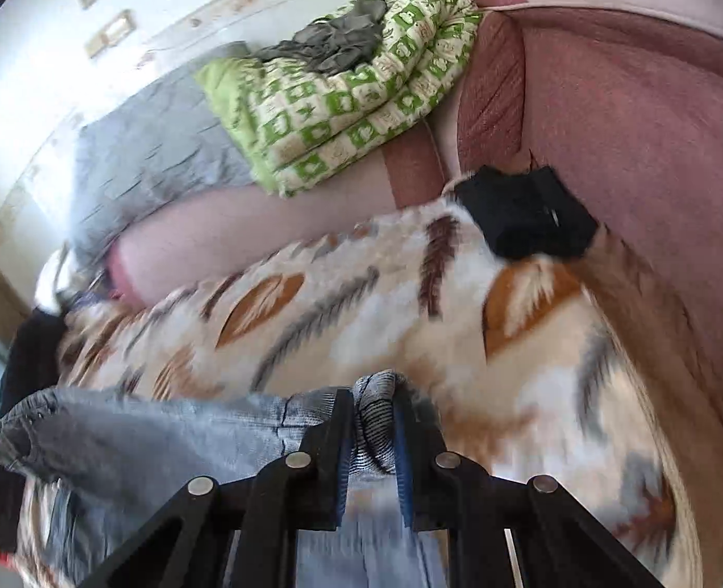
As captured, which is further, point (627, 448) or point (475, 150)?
point (475, 150)

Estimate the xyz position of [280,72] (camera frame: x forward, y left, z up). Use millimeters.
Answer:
(401, 127, 347)

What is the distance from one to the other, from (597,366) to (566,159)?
0.33m

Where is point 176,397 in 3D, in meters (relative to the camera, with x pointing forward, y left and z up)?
(0.392, 0.270, -0.146)

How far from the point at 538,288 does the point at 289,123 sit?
1.295 feet

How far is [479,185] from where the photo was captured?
18.37 inches

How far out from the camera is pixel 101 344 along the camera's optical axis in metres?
0.57

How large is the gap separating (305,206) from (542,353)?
46.4cm

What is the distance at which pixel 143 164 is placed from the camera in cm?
49.5

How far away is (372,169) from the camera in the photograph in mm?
547

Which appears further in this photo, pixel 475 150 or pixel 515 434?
pixel 475 150

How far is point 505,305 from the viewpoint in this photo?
0.34 metres

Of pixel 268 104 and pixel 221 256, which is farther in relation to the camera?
pixel 221 256

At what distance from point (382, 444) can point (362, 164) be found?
0.52 metres

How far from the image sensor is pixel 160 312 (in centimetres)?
56.0

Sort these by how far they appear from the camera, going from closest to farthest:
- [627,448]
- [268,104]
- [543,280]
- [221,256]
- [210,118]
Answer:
1. [627,448]
2. [543,280]
3. [268,104]
4. [210,118]
5. [221,256]

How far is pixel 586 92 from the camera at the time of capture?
30.5cm

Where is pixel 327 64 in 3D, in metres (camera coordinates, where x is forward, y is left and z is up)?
(0.389, 0.052, 0.345)

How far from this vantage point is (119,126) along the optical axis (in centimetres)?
51.0

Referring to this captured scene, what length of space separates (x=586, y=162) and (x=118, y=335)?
0.94m

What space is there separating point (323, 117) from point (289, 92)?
6.5cm

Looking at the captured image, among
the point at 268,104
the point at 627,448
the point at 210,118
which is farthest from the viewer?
the point at 210,118

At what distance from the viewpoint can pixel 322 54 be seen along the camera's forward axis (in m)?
0.39
